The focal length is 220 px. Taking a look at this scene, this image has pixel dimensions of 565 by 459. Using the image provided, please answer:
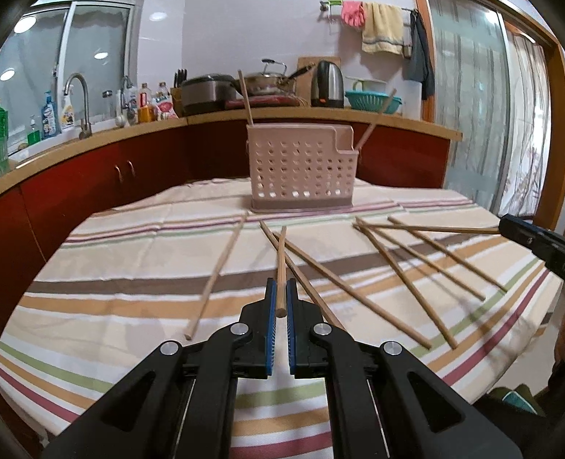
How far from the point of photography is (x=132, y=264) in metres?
0.25

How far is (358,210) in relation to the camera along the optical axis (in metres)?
0.39

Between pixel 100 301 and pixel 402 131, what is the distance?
0.86 m

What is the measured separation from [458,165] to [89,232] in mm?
1916

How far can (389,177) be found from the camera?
2.368 feet

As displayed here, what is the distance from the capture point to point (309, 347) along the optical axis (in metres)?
0.07

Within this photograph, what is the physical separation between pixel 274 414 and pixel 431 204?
500 millimetres

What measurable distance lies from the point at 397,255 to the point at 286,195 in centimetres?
19.8

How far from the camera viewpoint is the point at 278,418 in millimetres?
109

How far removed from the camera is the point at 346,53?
954 millimetres

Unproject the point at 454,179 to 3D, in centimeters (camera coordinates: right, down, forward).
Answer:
(125.0, -36.8, 125.2)

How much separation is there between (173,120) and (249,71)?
2.386 feet

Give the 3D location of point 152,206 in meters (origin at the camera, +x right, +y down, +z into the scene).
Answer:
(-0.274, -0.048, 0.414)

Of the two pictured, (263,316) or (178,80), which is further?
(178,80)

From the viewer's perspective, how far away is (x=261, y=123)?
2.563ft

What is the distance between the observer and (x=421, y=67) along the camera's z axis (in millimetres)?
765

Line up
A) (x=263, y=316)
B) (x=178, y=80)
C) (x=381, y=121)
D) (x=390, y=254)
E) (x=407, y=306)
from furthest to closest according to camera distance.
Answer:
(x=178, y=80), (x=381, y=121), (x=390, y=254), (x=407, y=306), (x=263, y=316)

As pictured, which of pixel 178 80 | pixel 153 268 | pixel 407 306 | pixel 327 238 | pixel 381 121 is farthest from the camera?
pixel 178 80

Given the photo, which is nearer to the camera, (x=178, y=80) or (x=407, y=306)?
(x=407, y=306)

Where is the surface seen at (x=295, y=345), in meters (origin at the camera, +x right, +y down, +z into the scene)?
(0.004, 0.040, 0.070)

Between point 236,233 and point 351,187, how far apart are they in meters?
0.21

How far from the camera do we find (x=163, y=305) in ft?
0.64

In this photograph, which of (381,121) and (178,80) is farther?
(178,80)
